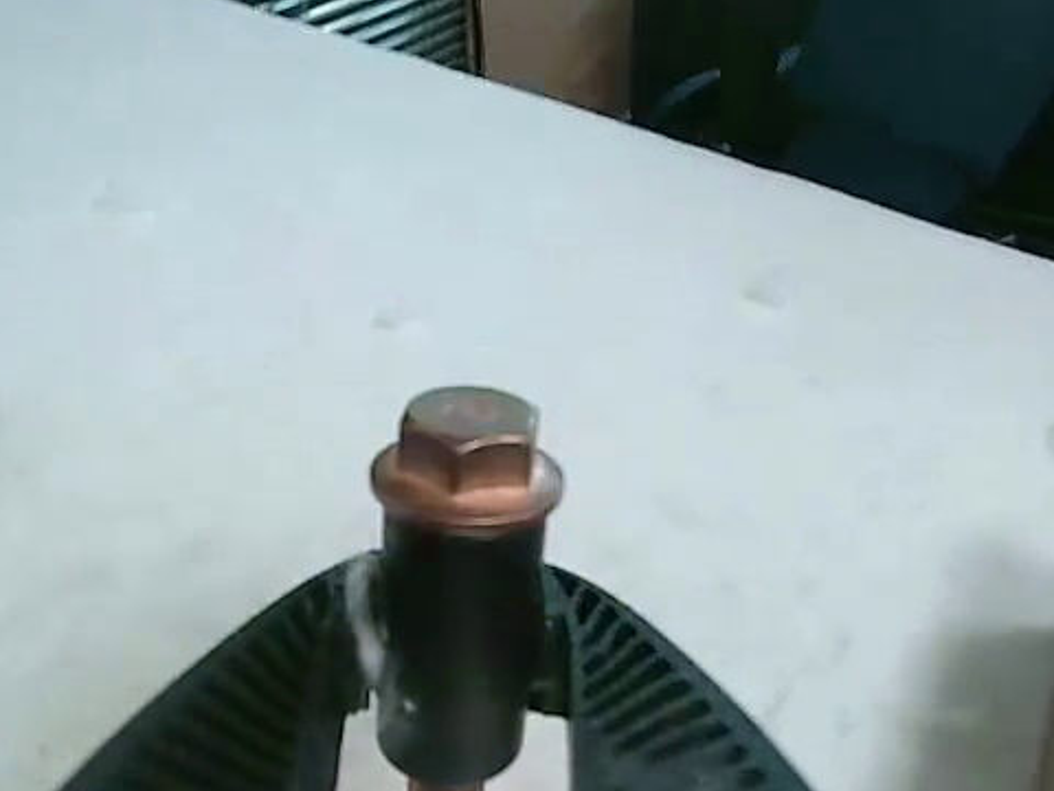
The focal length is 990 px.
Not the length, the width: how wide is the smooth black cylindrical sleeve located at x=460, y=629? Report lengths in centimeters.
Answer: 1.8 centimeters wide.
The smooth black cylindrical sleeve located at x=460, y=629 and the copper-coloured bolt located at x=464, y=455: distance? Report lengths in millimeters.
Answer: They're about 22 millimeters apart.
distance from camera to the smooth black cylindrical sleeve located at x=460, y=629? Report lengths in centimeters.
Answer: I'd estimate 11.5 centimeters.
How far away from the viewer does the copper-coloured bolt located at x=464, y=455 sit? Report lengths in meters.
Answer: About 0.106 meters from the camera.
